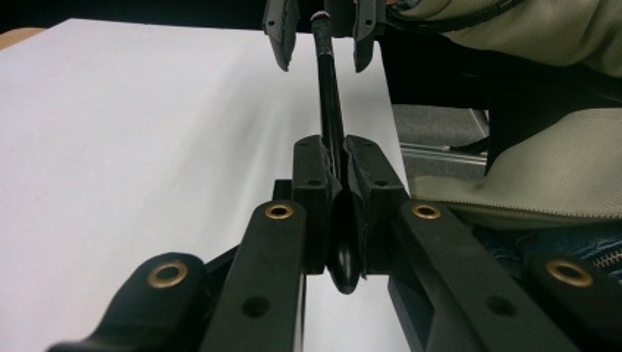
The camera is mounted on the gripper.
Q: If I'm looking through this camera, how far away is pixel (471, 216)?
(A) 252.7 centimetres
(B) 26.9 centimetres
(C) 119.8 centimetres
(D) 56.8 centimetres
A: B
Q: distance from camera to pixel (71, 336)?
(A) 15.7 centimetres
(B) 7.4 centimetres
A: A
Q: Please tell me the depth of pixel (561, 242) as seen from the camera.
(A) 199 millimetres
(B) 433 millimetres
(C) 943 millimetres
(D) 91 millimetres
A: A
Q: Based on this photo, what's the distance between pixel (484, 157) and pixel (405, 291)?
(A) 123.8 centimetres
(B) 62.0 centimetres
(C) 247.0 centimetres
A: A
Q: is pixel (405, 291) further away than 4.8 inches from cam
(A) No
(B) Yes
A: A
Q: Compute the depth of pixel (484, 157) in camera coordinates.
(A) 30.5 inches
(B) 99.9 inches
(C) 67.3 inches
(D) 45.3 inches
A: D
